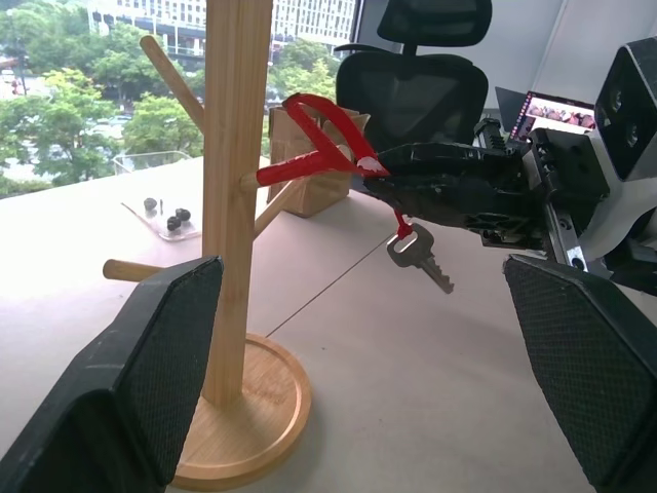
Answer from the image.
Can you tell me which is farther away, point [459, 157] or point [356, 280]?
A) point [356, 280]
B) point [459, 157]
A

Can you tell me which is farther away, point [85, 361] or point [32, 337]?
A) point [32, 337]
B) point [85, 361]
A

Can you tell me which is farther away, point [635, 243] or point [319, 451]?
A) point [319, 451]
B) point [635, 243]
A

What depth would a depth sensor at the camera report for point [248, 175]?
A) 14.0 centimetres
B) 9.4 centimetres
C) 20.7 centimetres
C

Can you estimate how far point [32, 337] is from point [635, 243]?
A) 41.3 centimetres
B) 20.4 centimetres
A

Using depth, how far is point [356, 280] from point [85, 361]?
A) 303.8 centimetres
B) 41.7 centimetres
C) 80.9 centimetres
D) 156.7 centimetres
B

